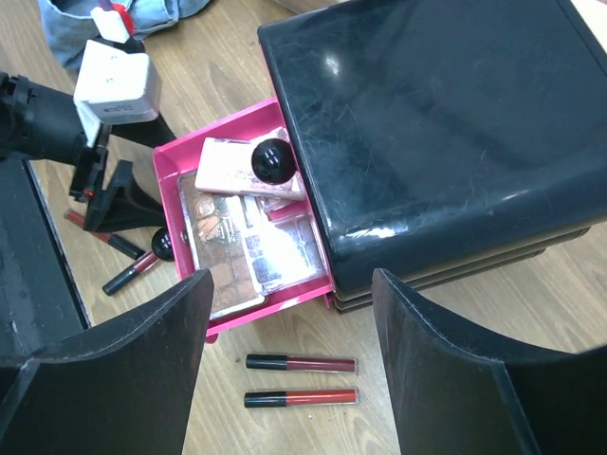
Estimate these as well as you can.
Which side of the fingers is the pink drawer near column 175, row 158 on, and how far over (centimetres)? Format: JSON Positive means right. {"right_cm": -11.2}
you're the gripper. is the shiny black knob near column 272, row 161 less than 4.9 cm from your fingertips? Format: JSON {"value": false}
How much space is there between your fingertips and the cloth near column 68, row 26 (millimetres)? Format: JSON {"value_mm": 429}
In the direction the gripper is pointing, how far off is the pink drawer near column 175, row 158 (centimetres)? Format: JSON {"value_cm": 18.8}
